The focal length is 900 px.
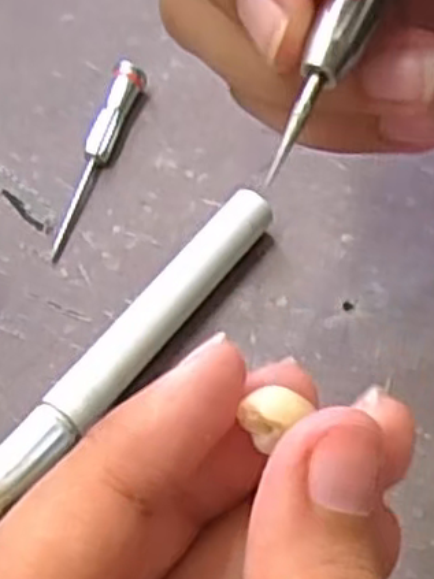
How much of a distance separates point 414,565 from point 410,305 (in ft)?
0.207

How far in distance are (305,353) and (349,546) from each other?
0.354 ft

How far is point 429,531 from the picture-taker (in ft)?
0.613

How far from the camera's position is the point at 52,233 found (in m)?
0.227

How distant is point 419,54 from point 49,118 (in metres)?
0.136

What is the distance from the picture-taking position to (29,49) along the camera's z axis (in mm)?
261

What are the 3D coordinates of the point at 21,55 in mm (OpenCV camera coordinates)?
(-56, -67, 261)

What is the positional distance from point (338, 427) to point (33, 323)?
0.409ft

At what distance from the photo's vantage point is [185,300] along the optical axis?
207mm

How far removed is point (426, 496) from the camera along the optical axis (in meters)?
0.191

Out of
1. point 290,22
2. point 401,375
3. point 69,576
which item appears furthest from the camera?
point 401,375

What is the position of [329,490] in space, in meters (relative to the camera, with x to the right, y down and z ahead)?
(0.013, 0.023, 0.103)

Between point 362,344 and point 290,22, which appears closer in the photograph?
point 290,22

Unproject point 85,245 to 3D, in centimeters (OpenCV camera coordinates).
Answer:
(-3.3, -1.1, 22.6)

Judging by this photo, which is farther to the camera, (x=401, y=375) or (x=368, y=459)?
(x=401, y=375)

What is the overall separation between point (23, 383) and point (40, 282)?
0.091 feet

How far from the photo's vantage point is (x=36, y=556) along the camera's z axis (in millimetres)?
97

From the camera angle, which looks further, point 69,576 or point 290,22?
point 290,22

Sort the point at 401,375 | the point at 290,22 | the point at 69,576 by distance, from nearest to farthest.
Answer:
the point at 69,576 → the point at 290,22 → the point at 401,375

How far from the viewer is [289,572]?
99mm

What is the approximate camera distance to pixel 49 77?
0.840 ft

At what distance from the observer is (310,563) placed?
0.328ft
